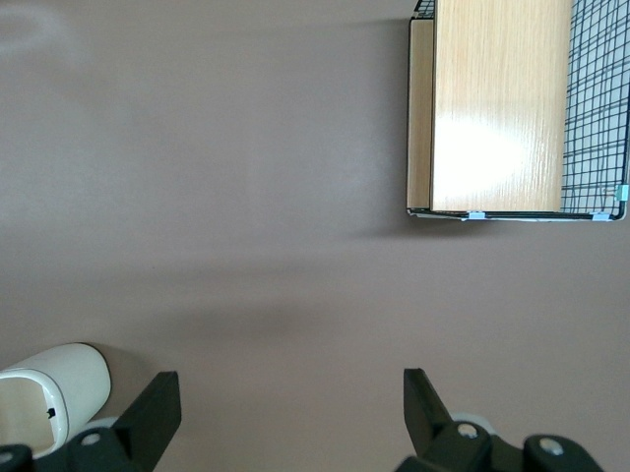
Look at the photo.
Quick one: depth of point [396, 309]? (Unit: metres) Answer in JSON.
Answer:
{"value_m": 0.628}
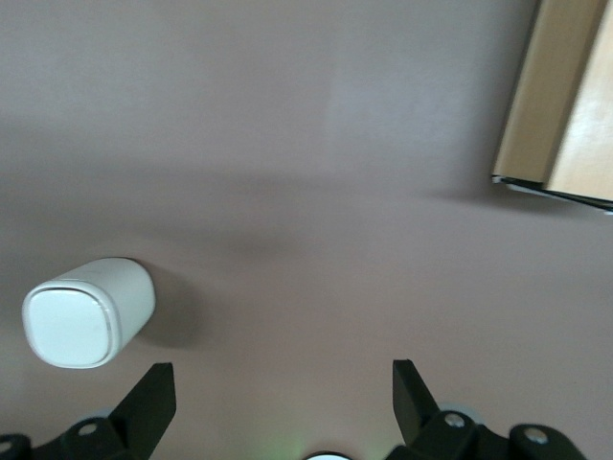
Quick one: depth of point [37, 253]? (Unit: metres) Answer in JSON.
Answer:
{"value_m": 0.628}
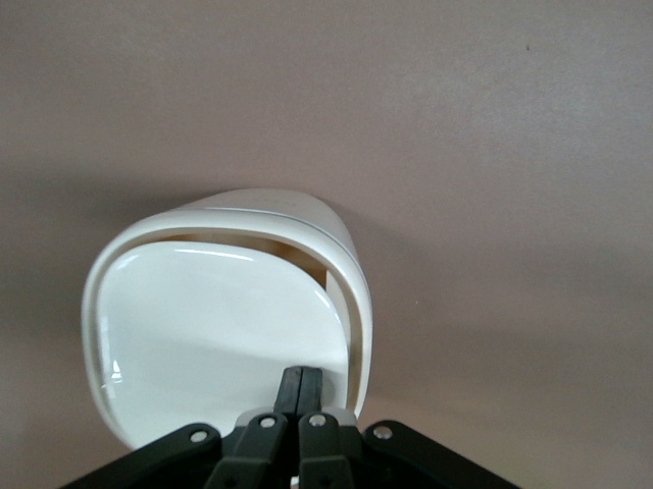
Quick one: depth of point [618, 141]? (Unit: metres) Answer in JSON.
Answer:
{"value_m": 0.273}
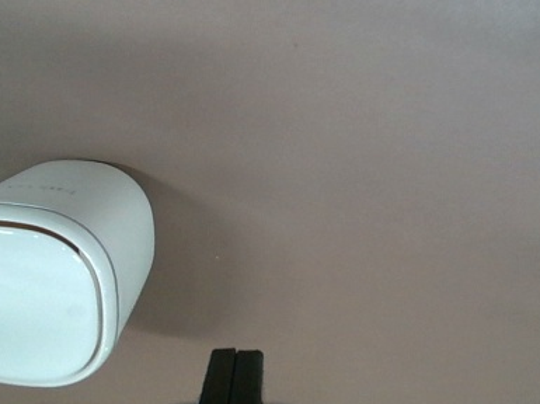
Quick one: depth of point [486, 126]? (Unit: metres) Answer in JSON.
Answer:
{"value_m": 0.423}
